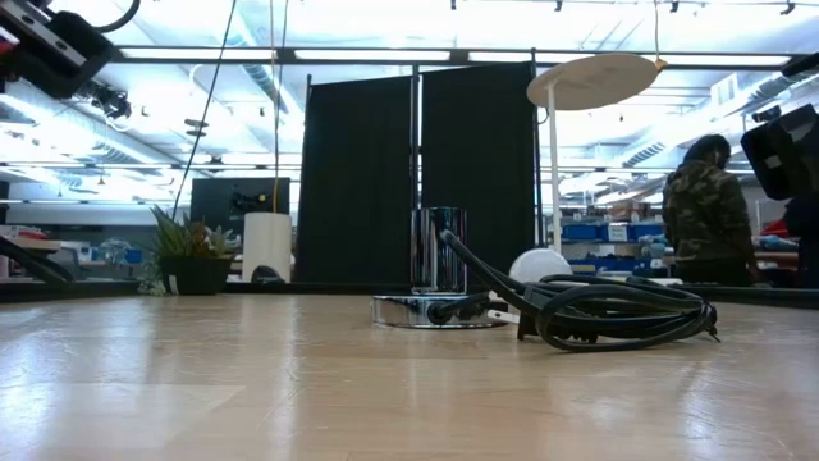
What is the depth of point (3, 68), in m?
0.521
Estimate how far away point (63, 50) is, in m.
0.293
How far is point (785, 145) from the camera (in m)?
0.311
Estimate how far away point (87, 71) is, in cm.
29.7
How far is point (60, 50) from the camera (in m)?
0.291
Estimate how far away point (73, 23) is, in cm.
30.3
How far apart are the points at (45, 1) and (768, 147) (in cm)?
58.5
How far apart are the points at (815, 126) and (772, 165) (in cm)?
5.1
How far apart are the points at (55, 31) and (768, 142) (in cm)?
55.4
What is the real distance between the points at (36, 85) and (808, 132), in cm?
50.7
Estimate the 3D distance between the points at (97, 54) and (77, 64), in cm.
1.6
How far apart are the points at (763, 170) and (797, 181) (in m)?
0.027
